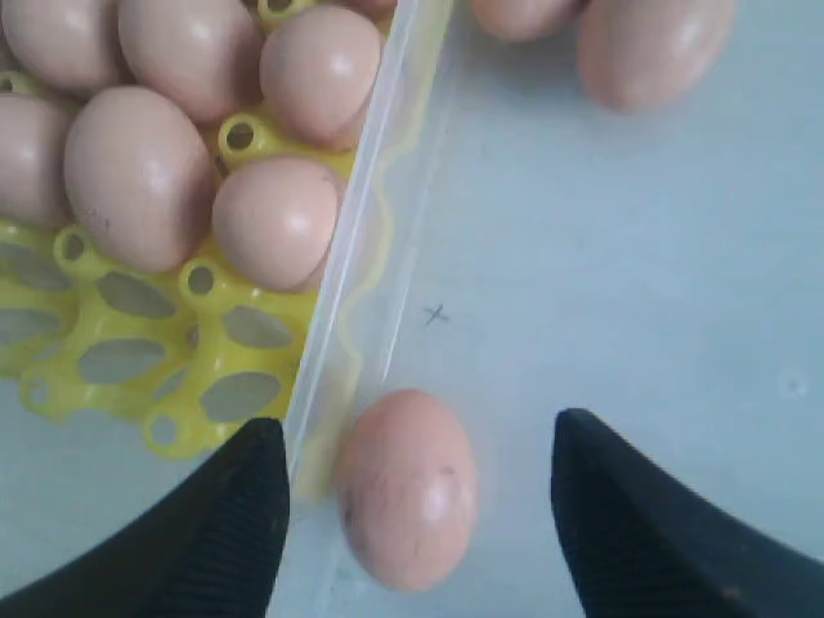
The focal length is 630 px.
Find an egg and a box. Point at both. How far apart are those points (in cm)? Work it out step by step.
Egg: at (410, 489), depth ≈ 17.7 cm
Box: at (375, 193), depth ≈ 19.3 cm
Offset across the image ≈ 8.6 cm
Depth offset = 19.3 - 17.7 = 1.6 cm
Straight-line distance = √(offset across the image² + depth offset²) = √(8.6² + 1.6²) = 8.7 cm
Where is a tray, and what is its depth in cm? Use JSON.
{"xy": [77, 374], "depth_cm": 21.1}
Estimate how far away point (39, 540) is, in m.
0.252
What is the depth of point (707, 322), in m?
0.205
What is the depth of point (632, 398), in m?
0.207
